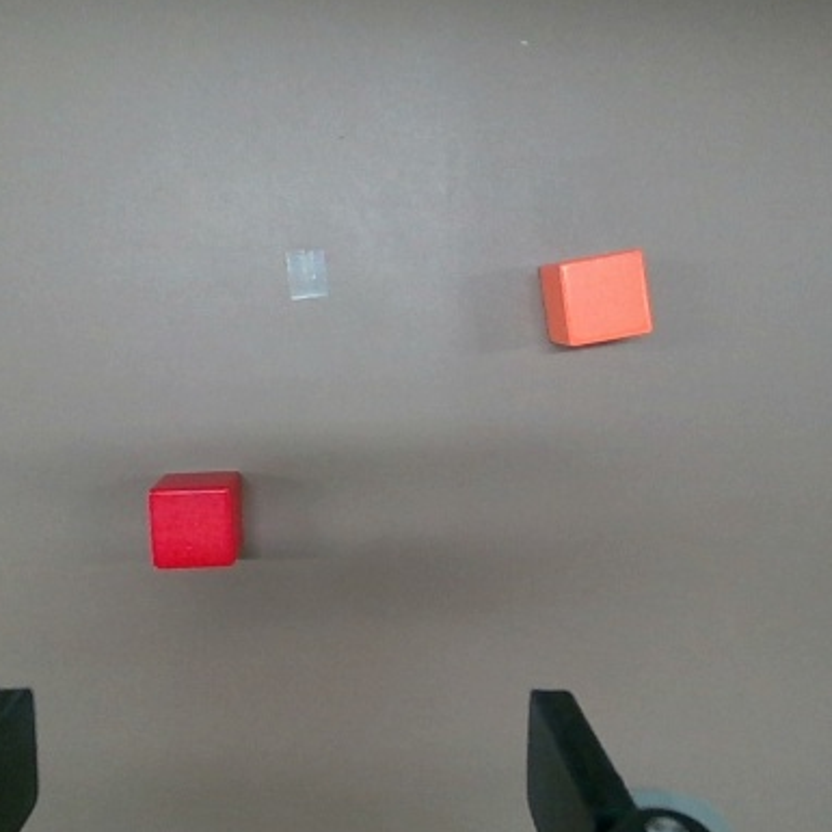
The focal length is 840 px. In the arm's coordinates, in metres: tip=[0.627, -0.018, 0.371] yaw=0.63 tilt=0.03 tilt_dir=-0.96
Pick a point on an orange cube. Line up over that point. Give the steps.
Orange cube: pixel (593, 297)
Going straight down, the gripper lands at: (322, 419)
Offset right in the picture ≈ 0.161 m
Offset up in the picture ≈ 0.076 m
Picture right, in the arm's axes = (cos(yaw), sin(yaw)) = (cos(0.63), sin(0.63)) = (0.808, 0.589)
Picture up, in the arm's axes = (-sin(yaw), cos(yaw)) = (-0.589, 0.808)
Move = offset right × picture right + offset up × picture up = 0.161 × (0.808, 0.589) + 0.076 × (-0.589, 0.808) = (0.085, 0.156) m
Target = tip + move = (0.627, -0.018) + (0.085, 0.156) = (0.712, 0.138) m
Distance to move = √(0.085² + 0.156²) = 0.178 m
Lined up to begin with (within 0.02 m)? 0.178 ≥ 0.02, so no
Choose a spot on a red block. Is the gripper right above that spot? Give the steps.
Red block: pixel (193, 508)
Going straight down, the gripper lands at: (322, 419)
Offset right in the picture ≈ -0.072 m
Offset up in the picture ≈ -0.038 m
Picture right, in the arm's axes = (cos(yaw), sin(yaw)) = (cos(0.63), sin(0.63)) = (0.808, 0.589)
Picture up, in the arm's axes = (-sin(yaw), cos(yaw)) = (-0.589, 0.808)
Move = offset right × picture right + offset up × picture up = -0.072 × (0.808, 0.589) + (-0.038) × (-0.589, 0.808) = (-0.036, -0.073) m
Target = tip + move = (0.627, -0.018) + (-0.036, -0.073) = (0.591, -0.091) m
Distance to move = √((-0.036)² + (-0.073)²) = 0.081 m
Lined up (within 0.02 m)? 0.081 ≥ 0.02, so no
